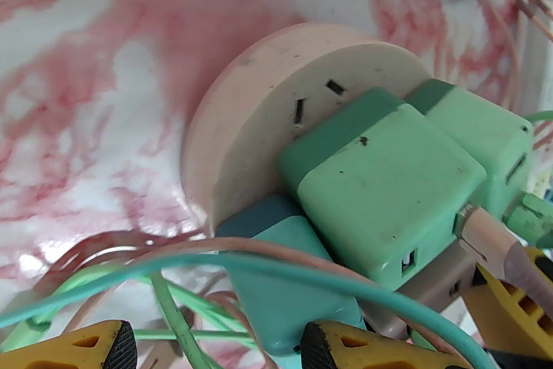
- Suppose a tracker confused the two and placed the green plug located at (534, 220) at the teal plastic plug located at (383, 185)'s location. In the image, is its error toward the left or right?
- left
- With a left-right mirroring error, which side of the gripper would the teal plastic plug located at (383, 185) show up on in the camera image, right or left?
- left
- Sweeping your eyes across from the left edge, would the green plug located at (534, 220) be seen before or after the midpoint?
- after
